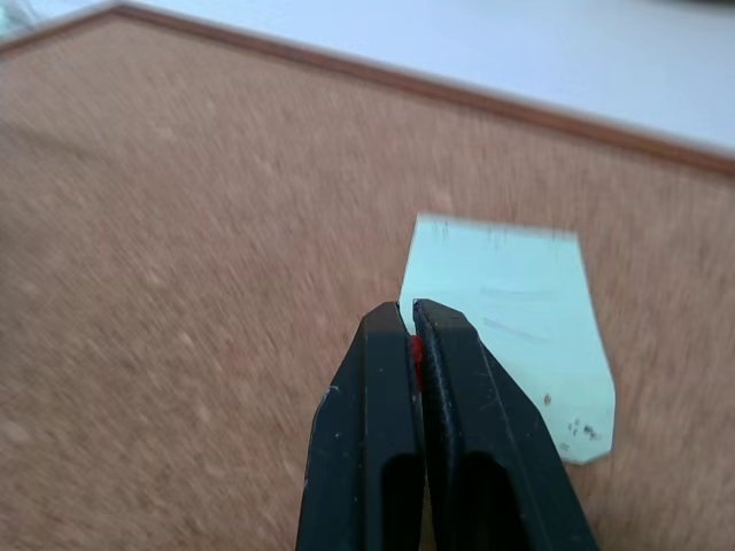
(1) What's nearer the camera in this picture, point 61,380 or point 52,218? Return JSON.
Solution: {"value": "point 61,380"}
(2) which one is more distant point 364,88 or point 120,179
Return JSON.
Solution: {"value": "point 364,88"}
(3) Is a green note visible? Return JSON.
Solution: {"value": true}
